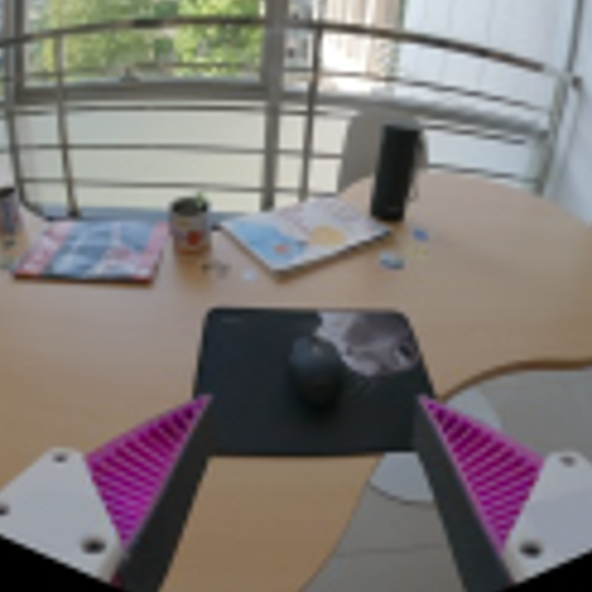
| straight-line distance point (262, 190) to point (344, 151) (feet) | 2.3 |
| d_depth(point (334, 122), point (7, 425)) (feet) | 4.9 |
| camera-nearest of point (344, 151) and point (262, 190) | point (344, 151) |
